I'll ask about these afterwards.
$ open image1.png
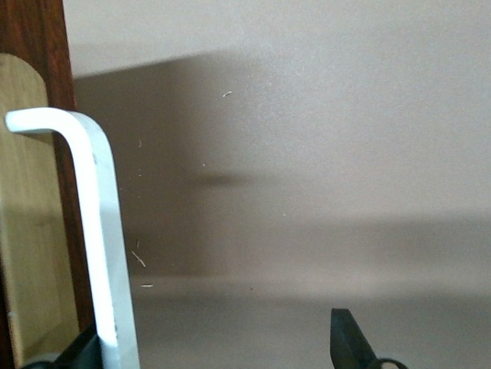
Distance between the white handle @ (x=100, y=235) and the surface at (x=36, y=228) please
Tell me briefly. Roughly 0.033 metres.
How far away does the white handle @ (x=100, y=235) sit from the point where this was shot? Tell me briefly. 0.120 metres, roughly.
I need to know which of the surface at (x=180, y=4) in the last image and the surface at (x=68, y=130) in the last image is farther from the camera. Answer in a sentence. The surface at (x=180, y=4) in the last image is the more distant one.
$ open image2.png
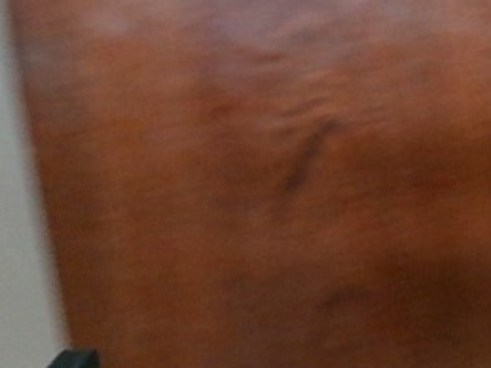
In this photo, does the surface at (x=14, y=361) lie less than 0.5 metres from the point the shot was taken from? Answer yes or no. no
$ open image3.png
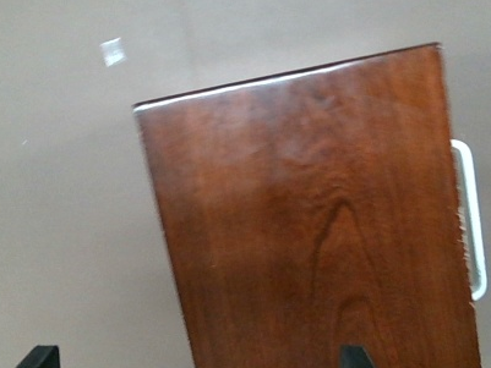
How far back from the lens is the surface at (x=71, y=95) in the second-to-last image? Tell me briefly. Estimated at 0.386 metres.
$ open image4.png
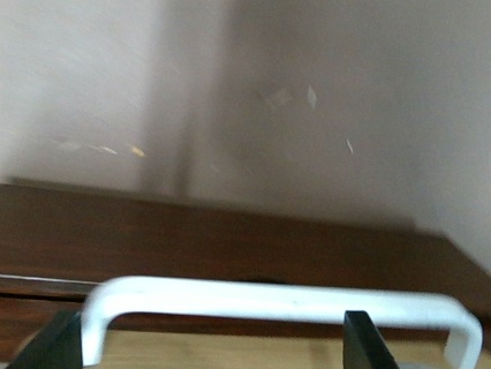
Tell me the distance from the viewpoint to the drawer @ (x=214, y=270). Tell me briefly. 0.241 metres, roughly.
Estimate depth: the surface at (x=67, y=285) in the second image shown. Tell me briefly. Close to 0.414 metres.
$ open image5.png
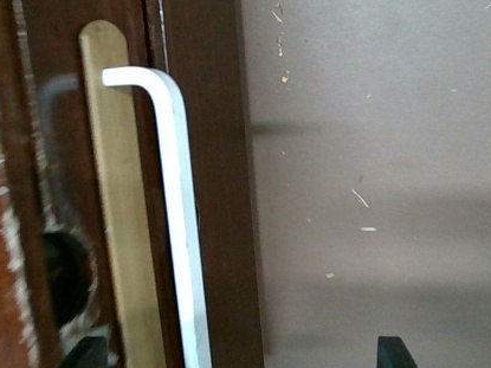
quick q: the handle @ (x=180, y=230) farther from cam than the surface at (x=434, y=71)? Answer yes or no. no
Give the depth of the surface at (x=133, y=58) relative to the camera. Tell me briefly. Depth: 0.210 metres.
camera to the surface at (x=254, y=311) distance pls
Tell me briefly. 0.356 metres, roughly.
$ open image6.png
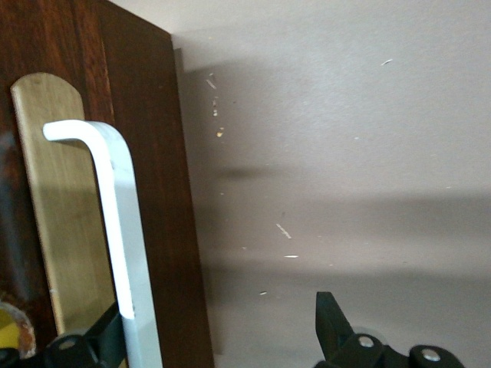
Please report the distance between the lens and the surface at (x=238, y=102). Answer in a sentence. I'd estimate 0.251 metres.
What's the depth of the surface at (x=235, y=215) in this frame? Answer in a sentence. I'd say 0.269 metres.
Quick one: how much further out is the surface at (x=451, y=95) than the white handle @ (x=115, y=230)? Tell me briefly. Around 0.073 metres, I think.
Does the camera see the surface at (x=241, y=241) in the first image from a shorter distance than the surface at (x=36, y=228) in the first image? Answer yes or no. no
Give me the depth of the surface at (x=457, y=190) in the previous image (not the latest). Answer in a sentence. It's about 0.298 metres away.
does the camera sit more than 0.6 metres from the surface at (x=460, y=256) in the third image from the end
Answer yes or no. no
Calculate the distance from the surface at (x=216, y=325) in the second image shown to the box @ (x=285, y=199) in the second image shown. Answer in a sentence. The distance is about 0.078 metres.
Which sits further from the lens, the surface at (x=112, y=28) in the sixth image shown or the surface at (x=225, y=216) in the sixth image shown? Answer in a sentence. It would be the surface at (x=225, y=216) in the sixth image shown.
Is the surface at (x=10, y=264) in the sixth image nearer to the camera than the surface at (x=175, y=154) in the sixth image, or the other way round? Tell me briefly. Should be the surface at (x=10, y=264) in the sixth image.
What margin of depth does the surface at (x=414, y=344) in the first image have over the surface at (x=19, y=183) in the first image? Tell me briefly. 0.116 metres, approximately.
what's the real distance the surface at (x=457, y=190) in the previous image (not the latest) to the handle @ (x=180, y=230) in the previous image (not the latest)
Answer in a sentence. The distance is about 0.199 metres.
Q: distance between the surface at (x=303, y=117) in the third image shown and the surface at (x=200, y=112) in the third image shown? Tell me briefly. Somewhere around 0.085 metres.
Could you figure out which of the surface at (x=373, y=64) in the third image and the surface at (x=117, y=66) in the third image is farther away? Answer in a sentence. That's the surface at (x=117, y=66) in the third image.
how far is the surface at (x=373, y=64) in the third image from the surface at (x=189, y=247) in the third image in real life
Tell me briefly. About 0.219 metres apart.
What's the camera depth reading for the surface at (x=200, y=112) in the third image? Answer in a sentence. That's 0.394 metres.
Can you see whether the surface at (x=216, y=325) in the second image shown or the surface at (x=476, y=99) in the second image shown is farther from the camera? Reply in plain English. Looks like the surface at (x=216, y=325) in the second image shown.
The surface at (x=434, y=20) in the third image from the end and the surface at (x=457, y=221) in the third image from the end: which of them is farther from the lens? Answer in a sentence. The surface at (x=457, y=221) in the third image from the end sits farther back.
